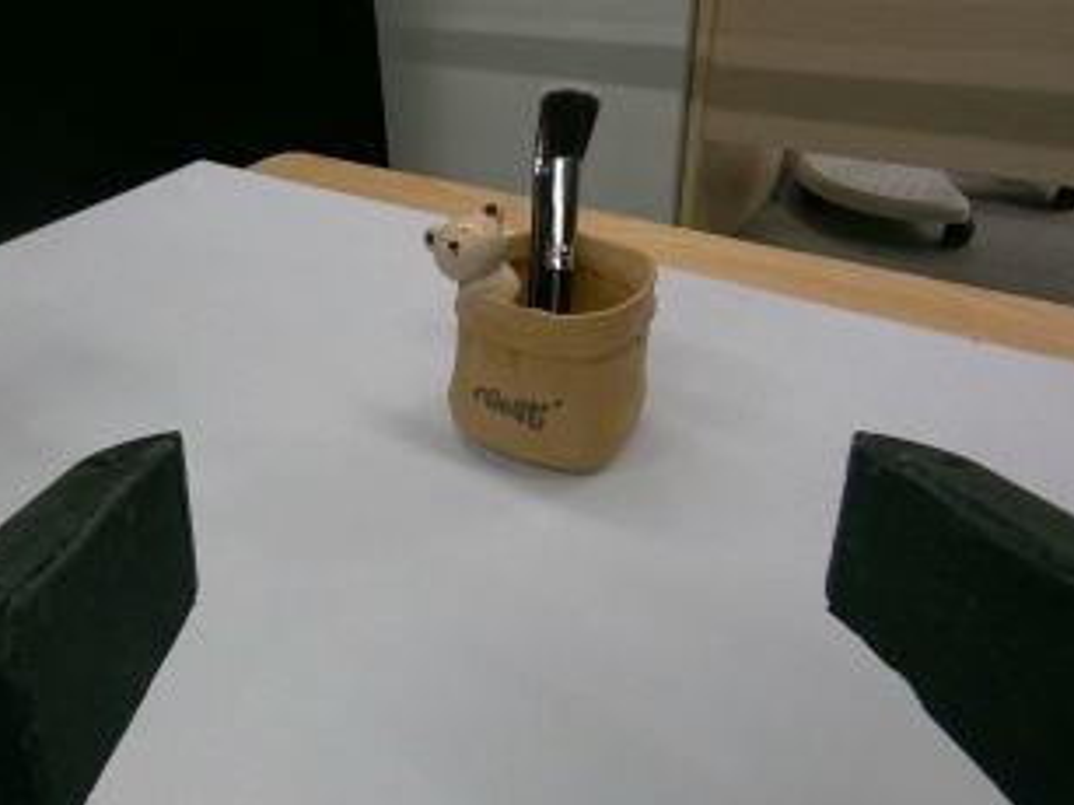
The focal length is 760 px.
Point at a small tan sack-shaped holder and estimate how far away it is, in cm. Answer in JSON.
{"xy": [550, 369], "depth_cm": 28.3}
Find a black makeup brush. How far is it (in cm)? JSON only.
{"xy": [571, 103], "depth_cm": 30.5}
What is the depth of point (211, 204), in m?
0.596
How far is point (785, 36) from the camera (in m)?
1.261
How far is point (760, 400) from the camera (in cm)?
34.4
